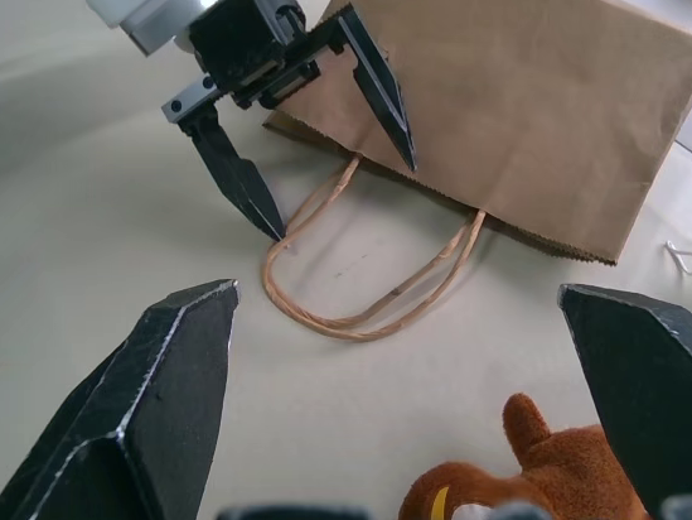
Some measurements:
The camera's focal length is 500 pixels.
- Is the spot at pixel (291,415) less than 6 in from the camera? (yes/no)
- No
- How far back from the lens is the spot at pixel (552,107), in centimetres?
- Around 25.1 cm
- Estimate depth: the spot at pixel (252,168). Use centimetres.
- Around 24.2 cm
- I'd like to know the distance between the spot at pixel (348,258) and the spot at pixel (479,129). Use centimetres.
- Around 9.8 cm
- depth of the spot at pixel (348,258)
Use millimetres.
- Around 238 mm
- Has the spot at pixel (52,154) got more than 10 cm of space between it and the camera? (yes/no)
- Yes
